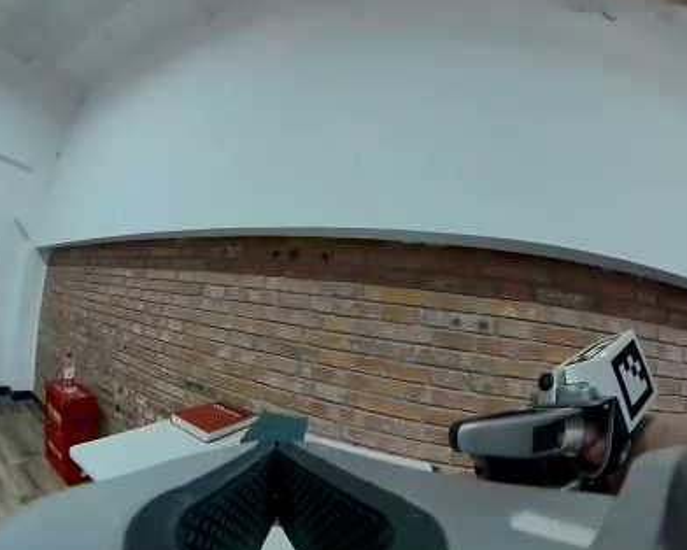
Operator: Determine whether the spot at pixel column 419, row 198 or the spot at pixel column 127, row 146 is closer to the camera.
[1] the spot at pixel column 419, row 198
[2] the spot at pixel column 127, row 146
Robot: 1
Operator: Check whether the distance from the camera to the spot at pixel column 251, row 235 is below 59 cm.
[1] Yes
[2] No
Robot: 2
Operator: the camera and the spot at pixel column 197, row 104 more than 200 cm apart?
[1] No
[2] Yes
Robot: 1
